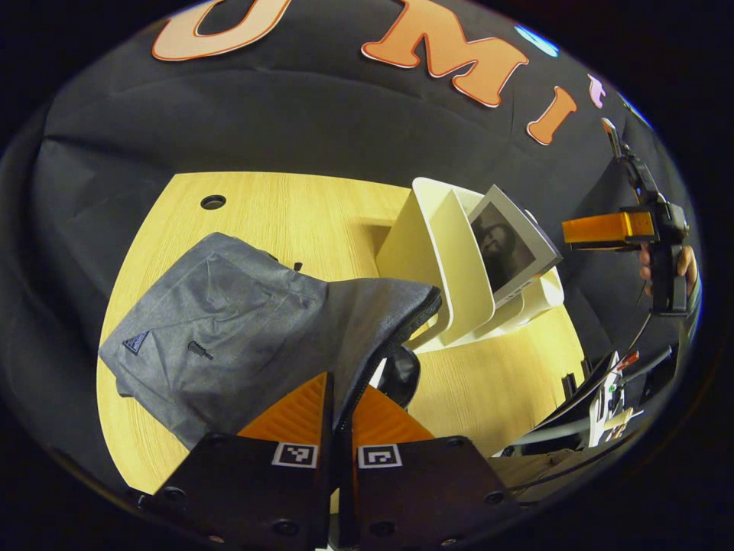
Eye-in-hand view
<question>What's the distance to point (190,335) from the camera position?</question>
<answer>237 millimeters</answer>
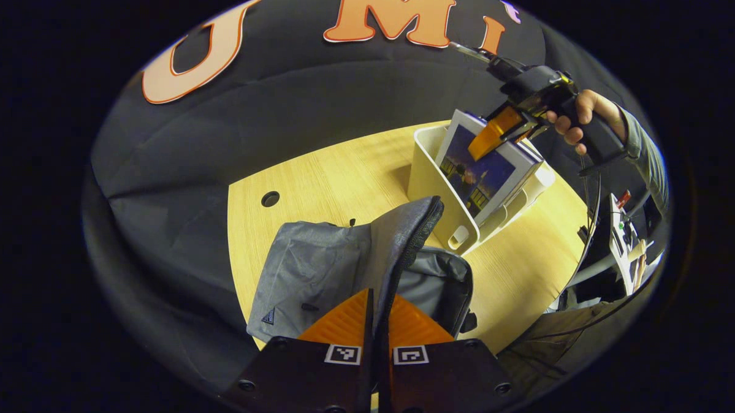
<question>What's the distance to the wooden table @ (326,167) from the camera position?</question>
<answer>560 millimeters</answer>
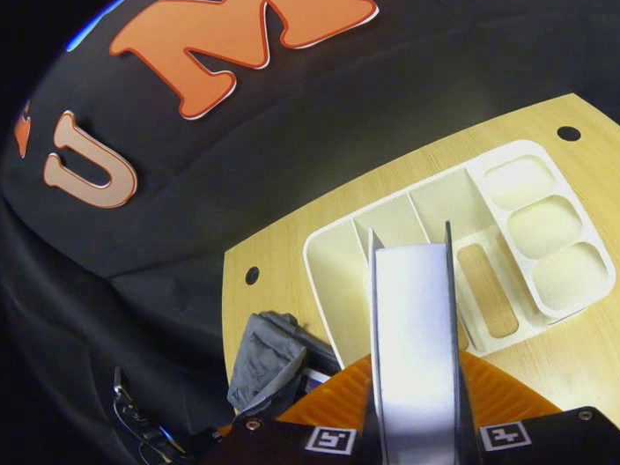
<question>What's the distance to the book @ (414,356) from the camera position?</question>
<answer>97 millimeters</answer>
